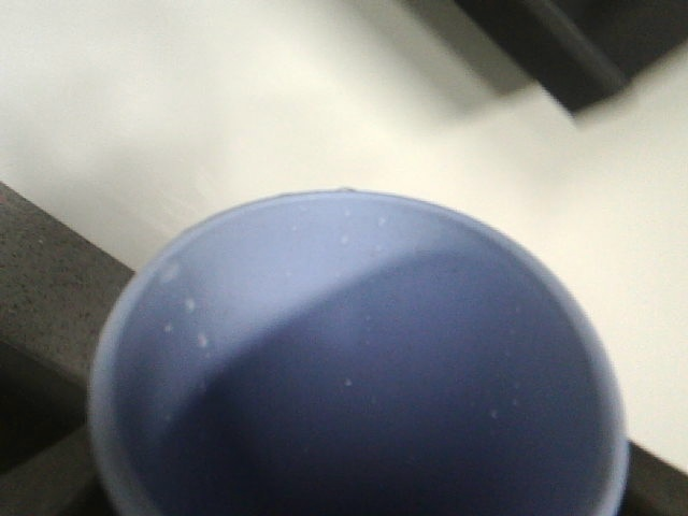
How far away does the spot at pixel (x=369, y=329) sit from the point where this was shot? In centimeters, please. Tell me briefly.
I'd estimate 13.0 cm.
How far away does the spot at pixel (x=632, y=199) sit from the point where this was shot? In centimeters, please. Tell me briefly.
I'd estimate 30.6 cm.
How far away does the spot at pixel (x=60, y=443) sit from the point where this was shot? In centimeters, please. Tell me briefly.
I'd estimate 8.1 cm.
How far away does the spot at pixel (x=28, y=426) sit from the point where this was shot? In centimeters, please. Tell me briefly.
I'd estimate 29.4 cm.
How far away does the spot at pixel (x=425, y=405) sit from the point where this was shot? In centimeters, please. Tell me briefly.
I'd estimate 12.9 cm.
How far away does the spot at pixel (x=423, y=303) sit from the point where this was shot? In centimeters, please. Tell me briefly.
I'd estimate 12.2 cm.
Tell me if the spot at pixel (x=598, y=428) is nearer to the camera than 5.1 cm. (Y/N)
N.
